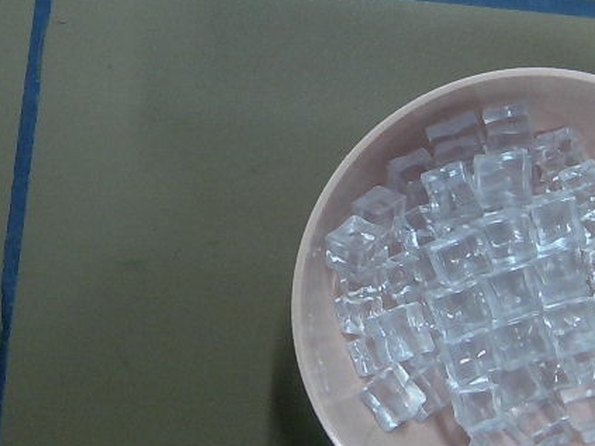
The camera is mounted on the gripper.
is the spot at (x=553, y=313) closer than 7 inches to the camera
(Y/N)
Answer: N
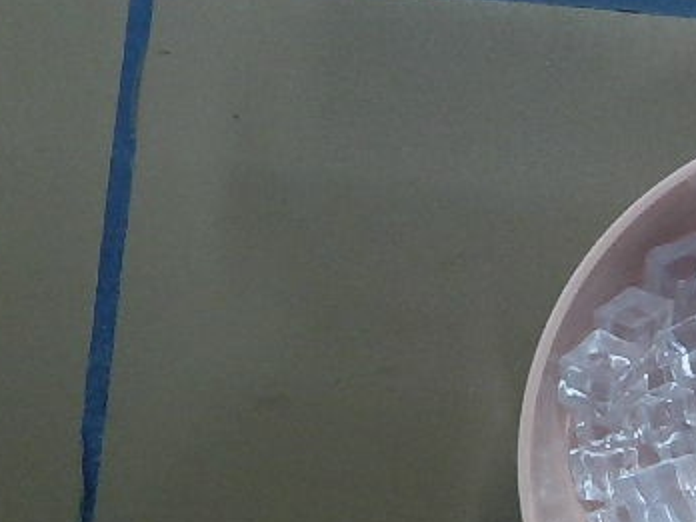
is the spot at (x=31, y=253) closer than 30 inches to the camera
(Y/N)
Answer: Y
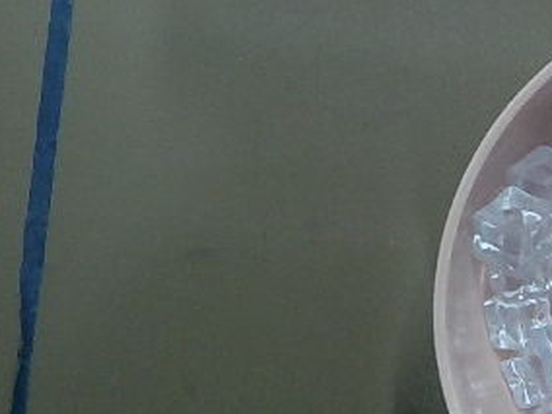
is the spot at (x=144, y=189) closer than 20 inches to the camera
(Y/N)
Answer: Y
